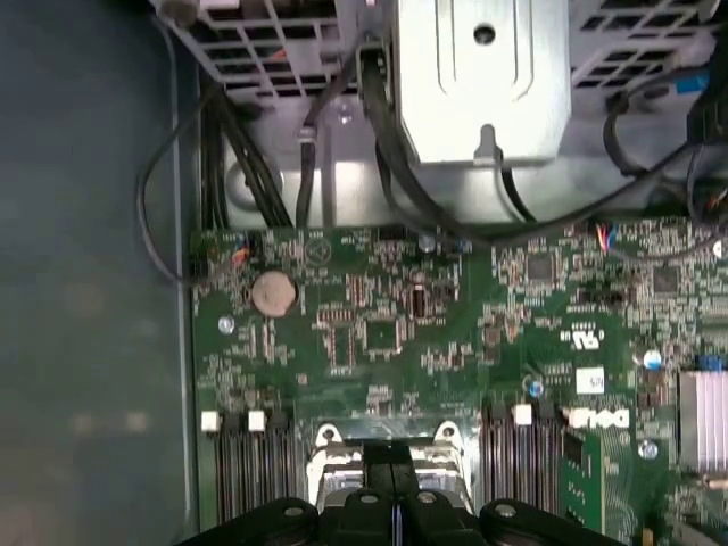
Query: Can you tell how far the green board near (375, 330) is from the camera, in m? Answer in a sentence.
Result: The green board near (375, 330) has a depth from the camera of 0.210 metres.
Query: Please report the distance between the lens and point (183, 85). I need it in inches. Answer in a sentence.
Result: The camera is separated from point (183, 85) by 8.1 inches.
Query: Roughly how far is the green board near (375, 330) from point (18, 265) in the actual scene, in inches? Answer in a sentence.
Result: The estimated distance from point (18, 265) to the green board near (375, 330) is 5.4 inches.
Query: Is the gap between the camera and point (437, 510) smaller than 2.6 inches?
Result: no
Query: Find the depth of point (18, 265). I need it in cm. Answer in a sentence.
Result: Relative to the camera, point (18, 265) sits at a depth of 11.0 centimetres.
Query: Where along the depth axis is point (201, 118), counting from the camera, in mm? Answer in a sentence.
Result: The depth of point (201, 118) is 225 millimetres.
